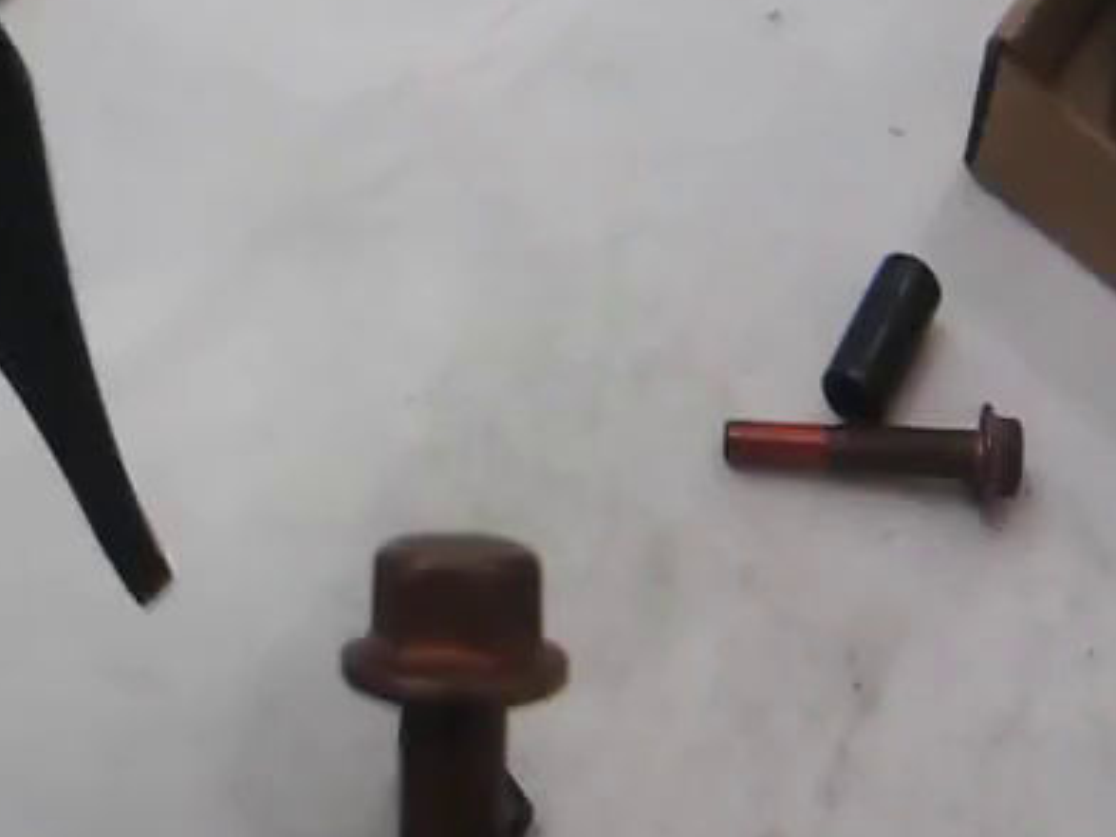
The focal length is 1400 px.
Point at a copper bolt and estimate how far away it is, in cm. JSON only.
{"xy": [983, 462], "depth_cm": 30.4}
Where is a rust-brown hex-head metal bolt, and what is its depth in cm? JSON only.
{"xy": [459, 650], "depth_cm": 10.9}
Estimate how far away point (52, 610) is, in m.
0.344
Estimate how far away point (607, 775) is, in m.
0.304
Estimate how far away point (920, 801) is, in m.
0.290
